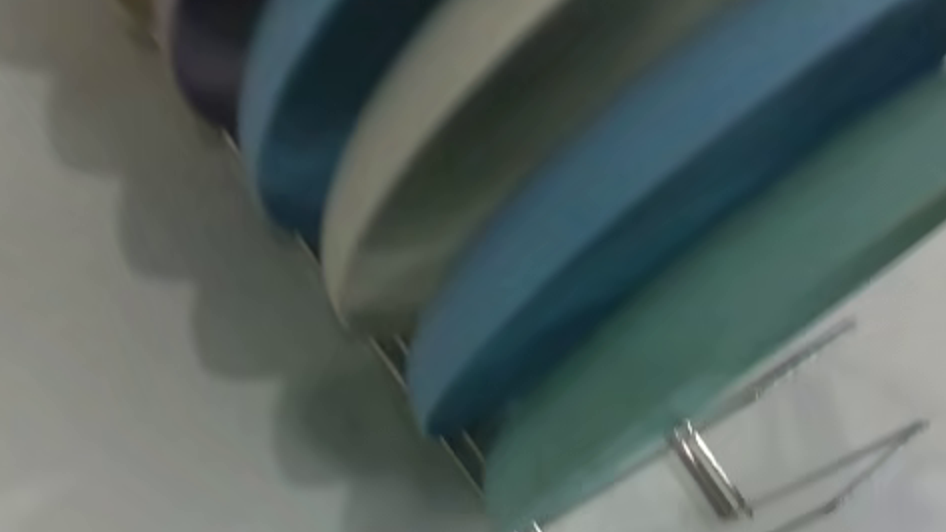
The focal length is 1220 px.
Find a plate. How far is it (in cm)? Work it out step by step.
Pixel: (915, 161)
Opposite edges: (737, 215), (817, 317)
Apparent size = √((817 − 737)² + (317 − 215)²) = 130 px
True size ≈ 2.7 cm
Distance = focal length × true size ÷ apparent size = 1220 × 2.7 ÷ 130 = 25.3 cm
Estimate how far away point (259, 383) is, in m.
0.37
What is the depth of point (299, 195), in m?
0.33
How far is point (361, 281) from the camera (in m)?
0.33
